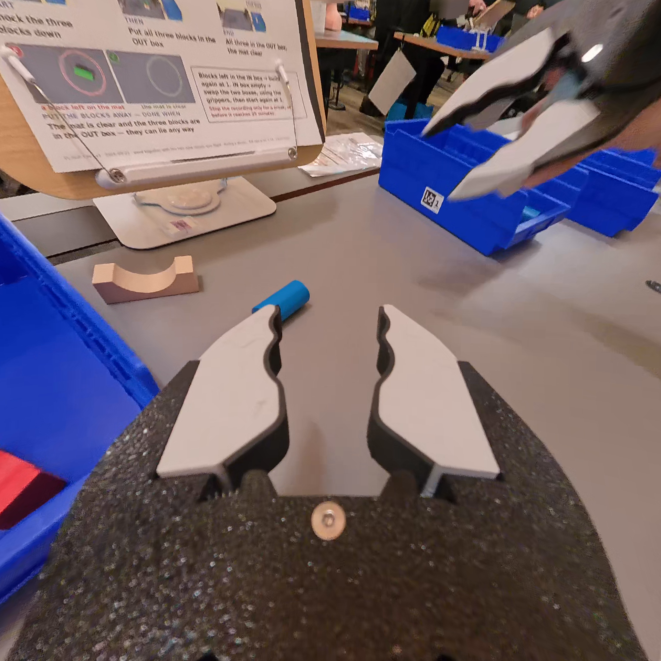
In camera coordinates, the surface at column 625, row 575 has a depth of 7.9 inches.
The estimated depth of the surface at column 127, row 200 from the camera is 16.0 inches.
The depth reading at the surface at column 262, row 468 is 2.8 inches.
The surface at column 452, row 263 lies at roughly 16.7 inches from the camera.
